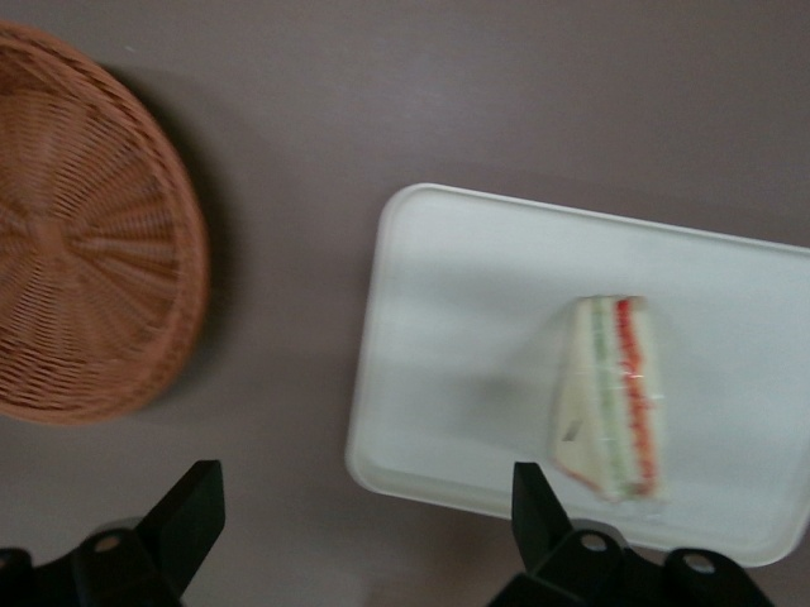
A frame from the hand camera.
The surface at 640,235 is 0.0cm above the work surface.
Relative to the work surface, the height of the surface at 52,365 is 2.0cm.
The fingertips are 23.4cm off the work surface.
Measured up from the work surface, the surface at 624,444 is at 7.6cm.
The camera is 37.6cm above the work surface.
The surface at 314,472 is 0.0cm above the work surface.
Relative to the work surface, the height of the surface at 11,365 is 2.8cm.
